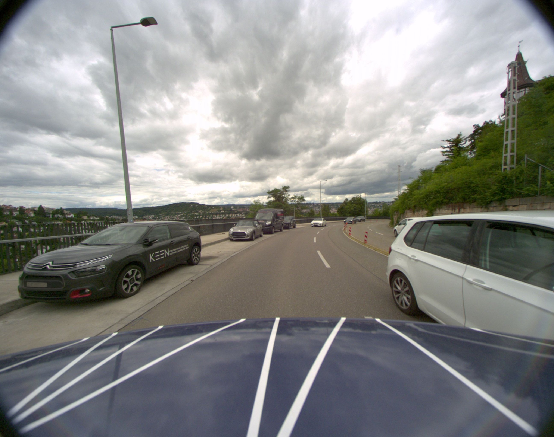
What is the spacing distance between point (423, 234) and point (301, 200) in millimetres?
50744

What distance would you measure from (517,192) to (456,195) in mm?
3754

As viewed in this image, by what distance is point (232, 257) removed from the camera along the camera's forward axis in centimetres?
844

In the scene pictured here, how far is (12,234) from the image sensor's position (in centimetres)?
530

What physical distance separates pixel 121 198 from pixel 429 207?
70.7 feet

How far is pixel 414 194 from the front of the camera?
61.1ft

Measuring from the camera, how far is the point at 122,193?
29.5ft

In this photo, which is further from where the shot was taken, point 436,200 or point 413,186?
point 413,186

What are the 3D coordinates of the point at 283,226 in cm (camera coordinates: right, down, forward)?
(66, 61, 2185)

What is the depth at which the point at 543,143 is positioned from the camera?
884 cm

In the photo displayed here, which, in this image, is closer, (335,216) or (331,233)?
(331,233)

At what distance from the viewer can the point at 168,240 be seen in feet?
17.1

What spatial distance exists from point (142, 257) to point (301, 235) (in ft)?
49.0

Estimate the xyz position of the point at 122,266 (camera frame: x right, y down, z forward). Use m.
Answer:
(-2.99, 0.88, 3.73)

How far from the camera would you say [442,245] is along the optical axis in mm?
2397

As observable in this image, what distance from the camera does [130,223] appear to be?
936cm

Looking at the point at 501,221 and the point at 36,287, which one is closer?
the point at 36,287

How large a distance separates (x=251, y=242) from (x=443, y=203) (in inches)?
581

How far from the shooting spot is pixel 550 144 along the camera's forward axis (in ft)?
31.4

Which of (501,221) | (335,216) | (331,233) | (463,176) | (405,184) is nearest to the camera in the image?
(501,221)

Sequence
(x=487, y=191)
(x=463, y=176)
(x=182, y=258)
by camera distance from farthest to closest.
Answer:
(x=463, y=176)
(x=487, y=191)
(x=182, y=258)

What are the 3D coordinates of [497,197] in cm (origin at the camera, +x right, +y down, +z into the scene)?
(1142, -120, 1010)

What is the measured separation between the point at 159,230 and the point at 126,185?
20.0 ft
